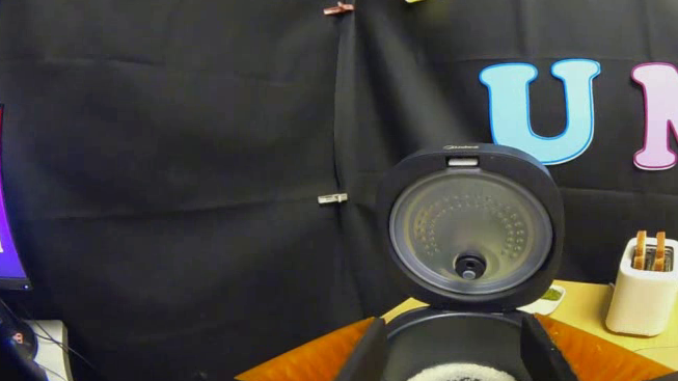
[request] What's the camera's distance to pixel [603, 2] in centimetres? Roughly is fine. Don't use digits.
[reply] Fifty-one centimetres.
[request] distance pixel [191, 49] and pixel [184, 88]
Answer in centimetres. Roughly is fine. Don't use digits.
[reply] Twelve centimetres.
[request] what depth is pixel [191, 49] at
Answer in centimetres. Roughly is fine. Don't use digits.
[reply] Seventy-four centimetres.
